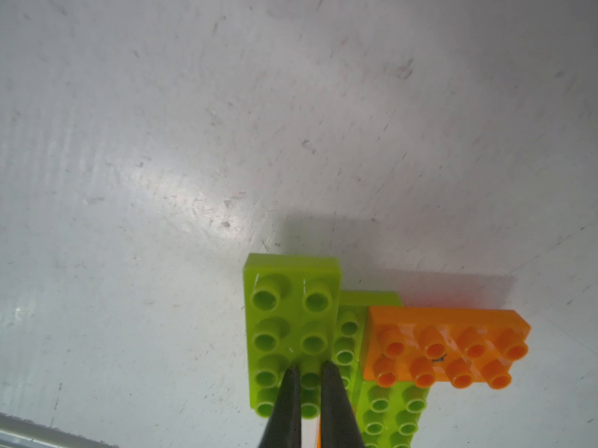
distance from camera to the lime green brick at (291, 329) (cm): 8.8
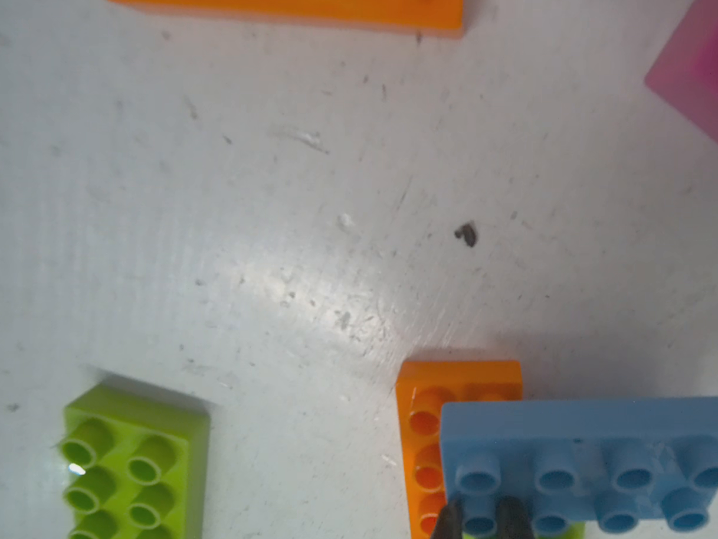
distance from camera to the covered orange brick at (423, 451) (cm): 10.1
